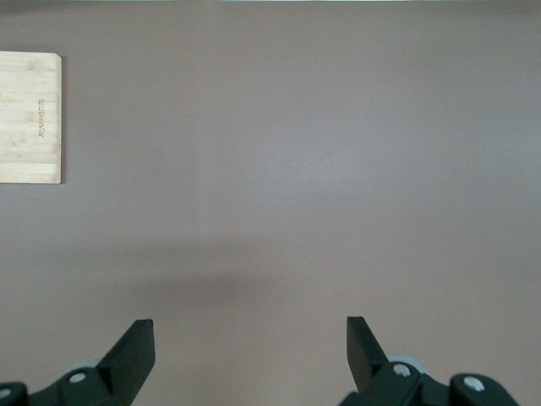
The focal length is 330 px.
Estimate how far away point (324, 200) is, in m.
0.63
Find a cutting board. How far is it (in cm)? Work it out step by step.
Pixel: (30, 75)
Edges: (30, 52), (30, 183)
Size in the image = 183 - 52 = 131 px
True size ≈ 23.7 cm
Depth = focal length × true size / size in the image = 330 × 23.7 / 131 = 59.7 cm
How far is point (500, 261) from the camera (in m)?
0.64
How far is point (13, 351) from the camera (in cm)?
62.4
